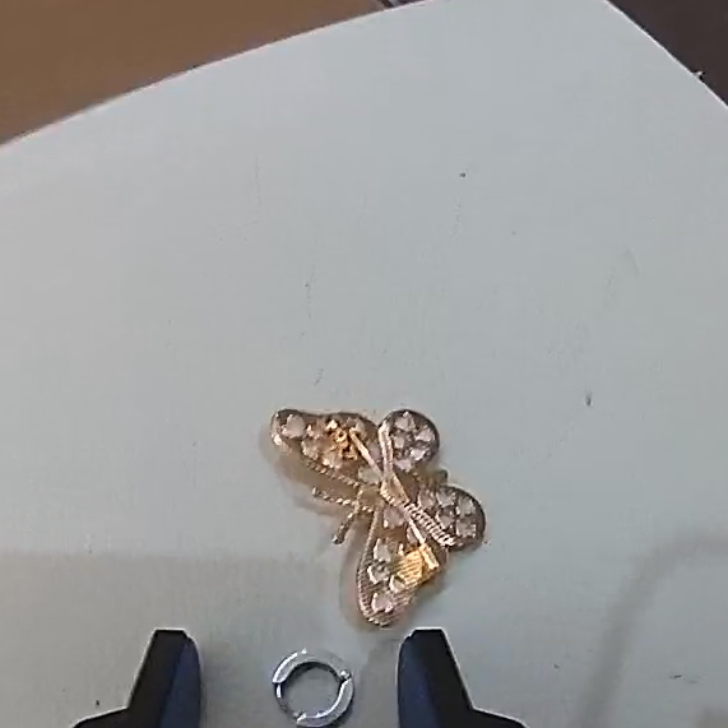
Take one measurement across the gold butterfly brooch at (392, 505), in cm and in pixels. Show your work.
True span: about 3.4 cm
Edges: (346, 412), (431, 583)
Span in the image = sqrt((431 - 346)^2 + (583 - 412)^2) = 191 px
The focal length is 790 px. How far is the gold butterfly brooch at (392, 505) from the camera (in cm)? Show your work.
Distance = focal length * true span / span in the image = 790 * 3.4 / 191 = 14.1 cm
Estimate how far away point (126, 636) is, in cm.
12.9
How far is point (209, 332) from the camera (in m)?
0.154
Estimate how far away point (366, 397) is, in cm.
14.8
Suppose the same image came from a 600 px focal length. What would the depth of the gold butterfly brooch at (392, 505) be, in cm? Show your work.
Distance = focal length * true span / span in the image = 600 * 3.4 / 191 = 10.7 cm
